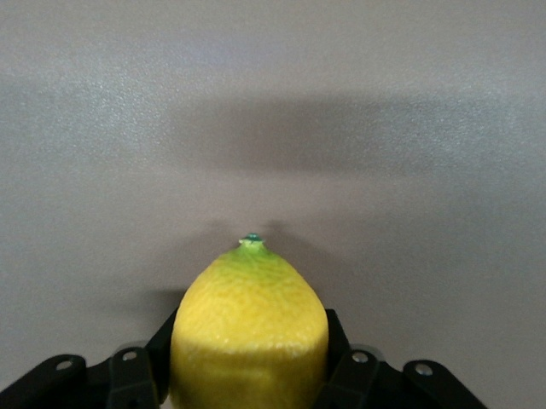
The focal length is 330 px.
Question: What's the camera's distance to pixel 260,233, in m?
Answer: about 0.150 m

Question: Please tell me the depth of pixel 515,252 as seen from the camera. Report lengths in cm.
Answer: about 16.0 cm

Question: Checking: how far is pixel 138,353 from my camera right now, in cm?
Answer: about 11.3 cm

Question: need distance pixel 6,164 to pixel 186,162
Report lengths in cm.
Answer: about 7.4 cm

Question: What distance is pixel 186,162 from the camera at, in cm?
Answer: about 14.0 cm

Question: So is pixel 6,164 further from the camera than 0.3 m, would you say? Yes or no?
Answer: no

